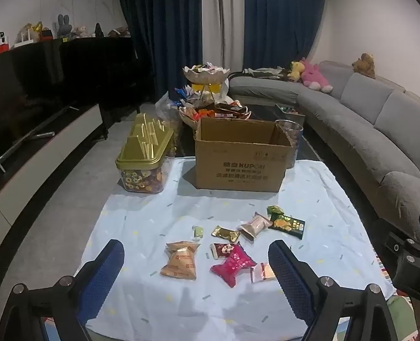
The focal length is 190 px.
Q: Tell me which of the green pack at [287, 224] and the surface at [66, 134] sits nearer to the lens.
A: green pack at [287, 224]
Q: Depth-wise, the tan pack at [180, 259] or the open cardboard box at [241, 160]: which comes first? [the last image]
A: tan pack
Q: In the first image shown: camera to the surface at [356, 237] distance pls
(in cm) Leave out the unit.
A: 37.9
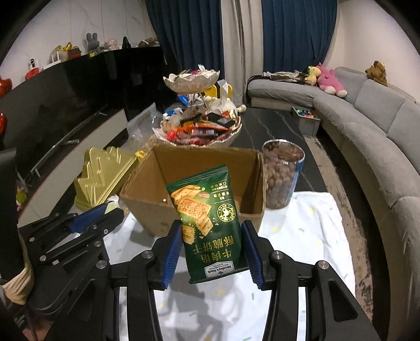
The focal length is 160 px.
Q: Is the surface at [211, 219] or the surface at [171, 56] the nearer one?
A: surface at [211, 219]
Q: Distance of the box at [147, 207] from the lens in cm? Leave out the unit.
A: 24.0
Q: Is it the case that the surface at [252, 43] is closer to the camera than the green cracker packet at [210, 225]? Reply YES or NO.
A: NO
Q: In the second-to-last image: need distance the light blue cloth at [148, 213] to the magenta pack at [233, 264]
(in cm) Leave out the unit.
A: 24.3
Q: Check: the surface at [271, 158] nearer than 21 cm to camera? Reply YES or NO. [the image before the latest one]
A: NO
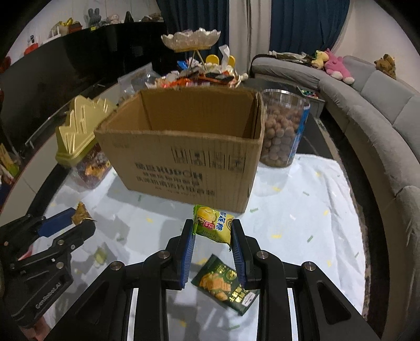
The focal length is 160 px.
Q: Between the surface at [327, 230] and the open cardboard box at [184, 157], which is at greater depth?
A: surface at [327, 230]
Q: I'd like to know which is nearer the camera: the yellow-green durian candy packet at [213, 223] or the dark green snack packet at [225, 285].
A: yellow-green durian candy packet
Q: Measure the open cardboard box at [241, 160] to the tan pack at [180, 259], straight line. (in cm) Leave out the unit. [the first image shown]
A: 26.4
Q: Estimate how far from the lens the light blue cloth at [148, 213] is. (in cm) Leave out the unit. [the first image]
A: 44.6
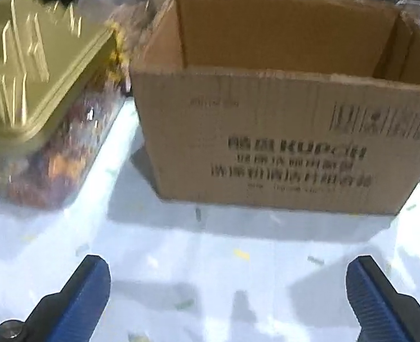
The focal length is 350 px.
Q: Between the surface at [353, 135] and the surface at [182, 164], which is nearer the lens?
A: surface at [353, 135]
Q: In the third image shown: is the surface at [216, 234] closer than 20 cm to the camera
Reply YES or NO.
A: YES
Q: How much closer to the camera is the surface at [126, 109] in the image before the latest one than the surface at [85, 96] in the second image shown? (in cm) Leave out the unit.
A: 83.7
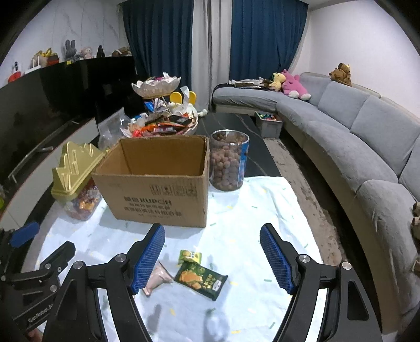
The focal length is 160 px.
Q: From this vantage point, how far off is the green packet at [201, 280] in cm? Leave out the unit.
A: 24.8
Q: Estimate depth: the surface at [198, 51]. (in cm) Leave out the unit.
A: 185.6
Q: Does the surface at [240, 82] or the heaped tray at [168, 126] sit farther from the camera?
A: surface at [240, 82]
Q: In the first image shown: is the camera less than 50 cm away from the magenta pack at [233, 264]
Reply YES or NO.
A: YES
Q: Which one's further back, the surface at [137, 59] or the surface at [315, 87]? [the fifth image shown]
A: surface at [137, 59]
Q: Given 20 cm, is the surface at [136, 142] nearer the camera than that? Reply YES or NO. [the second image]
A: NO
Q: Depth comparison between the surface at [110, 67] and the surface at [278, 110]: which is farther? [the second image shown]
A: surface at [110, 67]
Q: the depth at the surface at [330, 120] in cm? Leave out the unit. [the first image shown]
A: 125.1
